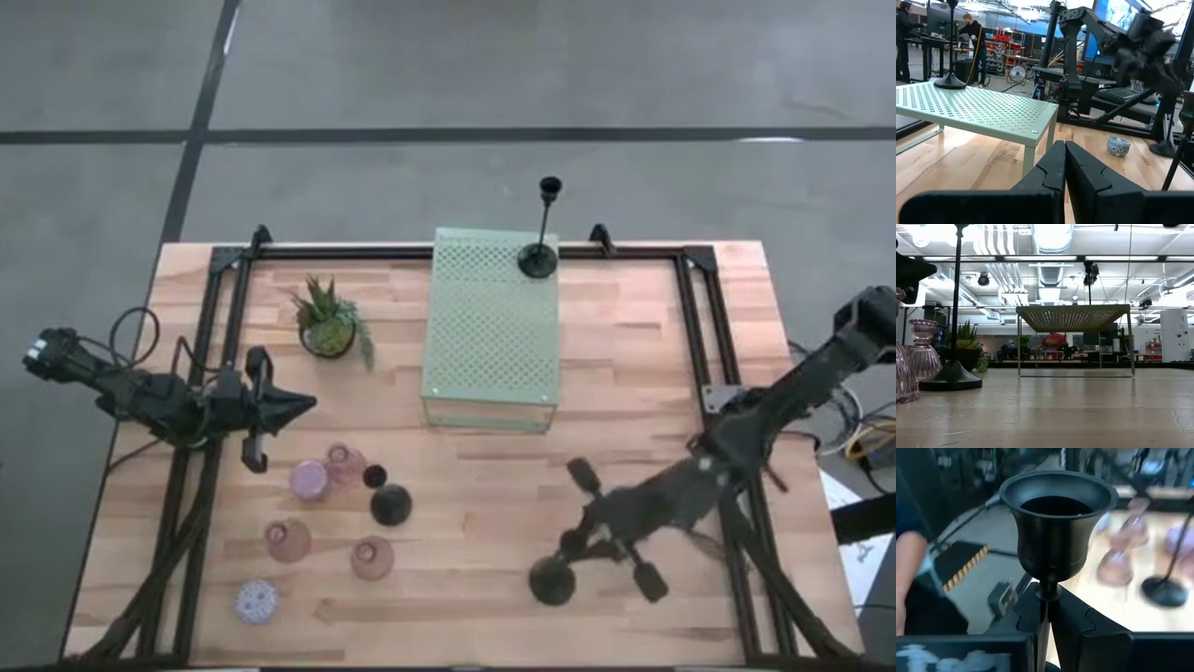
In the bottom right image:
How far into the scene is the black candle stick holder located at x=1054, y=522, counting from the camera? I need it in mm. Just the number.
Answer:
64
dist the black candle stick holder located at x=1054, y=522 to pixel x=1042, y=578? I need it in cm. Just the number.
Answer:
2.6
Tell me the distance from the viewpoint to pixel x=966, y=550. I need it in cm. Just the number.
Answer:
203.3
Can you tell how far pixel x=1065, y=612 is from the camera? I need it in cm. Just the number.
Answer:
7.7
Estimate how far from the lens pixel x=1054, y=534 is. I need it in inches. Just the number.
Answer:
2.7
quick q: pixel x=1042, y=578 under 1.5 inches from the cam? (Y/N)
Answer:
N
